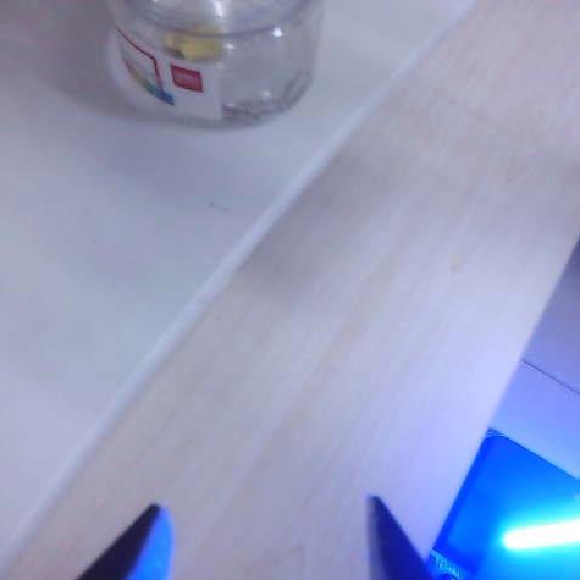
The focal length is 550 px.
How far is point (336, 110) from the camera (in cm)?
29.0
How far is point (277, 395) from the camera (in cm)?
29.5
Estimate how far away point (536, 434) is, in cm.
111.5
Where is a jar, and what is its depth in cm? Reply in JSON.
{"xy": [215, 55], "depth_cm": 24.8}
